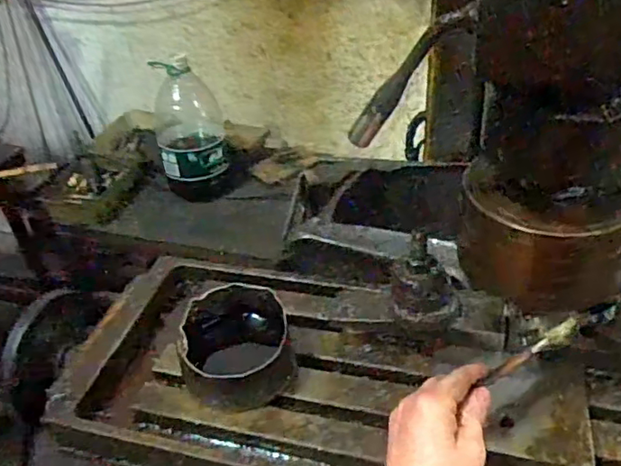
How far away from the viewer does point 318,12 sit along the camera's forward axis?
1.644m

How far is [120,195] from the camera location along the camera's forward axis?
169.3 cm

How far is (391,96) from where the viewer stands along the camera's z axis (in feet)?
1.246

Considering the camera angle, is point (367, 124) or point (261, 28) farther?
point (261, 28)

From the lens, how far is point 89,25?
2.081 meters

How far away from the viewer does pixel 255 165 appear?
1.681 m

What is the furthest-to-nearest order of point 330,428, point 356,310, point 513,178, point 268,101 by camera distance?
1. point 268,101
2. point 356,310
3. point 330,428
4. point 513,178

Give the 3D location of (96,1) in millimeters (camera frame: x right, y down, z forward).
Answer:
(-726, -788, 1991)

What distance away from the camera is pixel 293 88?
1.873 m

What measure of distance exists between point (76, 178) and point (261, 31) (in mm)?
697

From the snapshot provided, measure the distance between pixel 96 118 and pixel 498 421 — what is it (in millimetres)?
2063

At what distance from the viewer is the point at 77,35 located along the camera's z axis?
81.98 inches

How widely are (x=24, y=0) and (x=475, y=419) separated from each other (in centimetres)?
210.5

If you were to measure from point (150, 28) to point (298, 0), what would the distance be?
62.2 centimetres

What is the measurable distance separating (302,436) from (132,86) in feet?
6.399

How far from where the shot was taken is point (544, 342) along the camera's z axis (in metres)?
0.474

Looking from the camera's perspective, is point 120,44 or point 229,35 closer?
point 229,35

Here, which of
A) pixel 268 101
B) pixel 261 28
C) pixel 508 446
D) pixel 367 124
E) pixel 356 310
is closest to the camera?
pixel 367 124

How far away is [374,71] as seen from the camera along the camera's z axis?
1.705 metres

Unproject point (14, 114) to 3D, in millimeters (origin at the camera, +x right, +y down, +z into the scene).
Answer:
(-1029, -414, 2040)

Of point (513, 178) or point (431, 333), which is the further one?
point (431, 333)

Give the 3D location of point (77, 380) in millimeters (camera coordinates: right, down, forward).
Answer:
(-235, 148, 591)

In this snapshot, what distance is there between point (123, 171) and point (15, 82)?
26.12 inches
